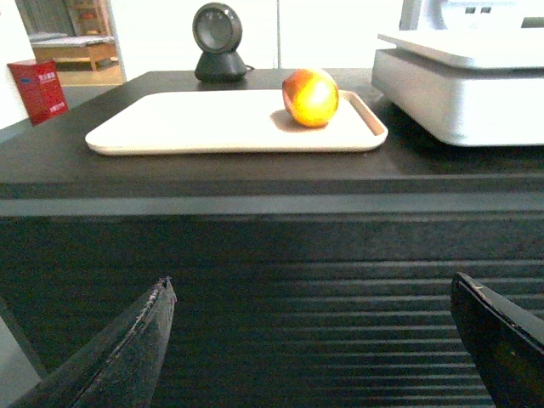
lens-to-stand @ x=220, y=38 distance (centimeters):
64.0
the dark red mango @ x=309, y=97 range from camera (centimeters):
36.5
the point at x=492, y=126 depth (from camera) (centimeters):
28.2
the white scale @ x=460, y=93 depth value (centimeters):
27.7
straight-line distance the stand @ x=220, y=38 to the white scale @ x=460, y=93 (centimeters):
50.2
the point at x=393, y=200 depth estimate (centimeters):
29.4
